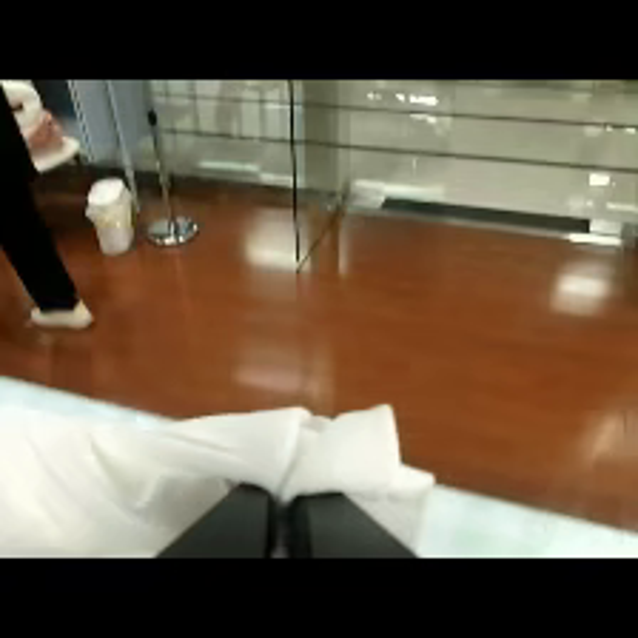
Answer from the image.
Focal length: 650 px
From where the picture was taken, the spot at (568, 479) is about 174.0cm away.
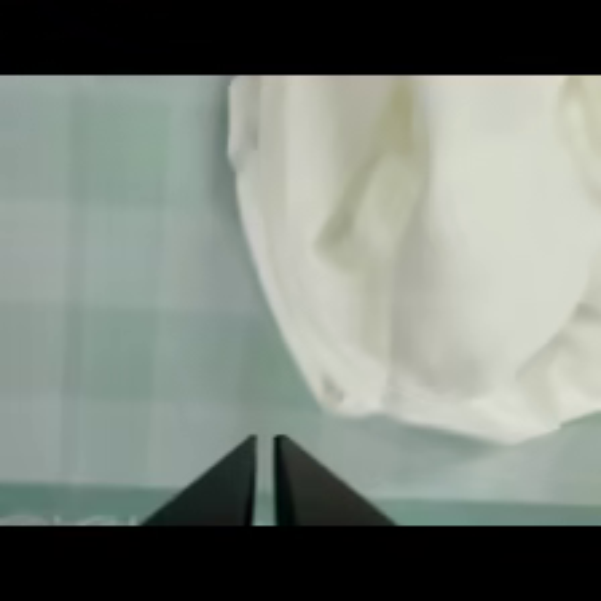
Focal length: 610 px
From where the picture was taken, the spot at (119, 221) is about 27.3cm away.
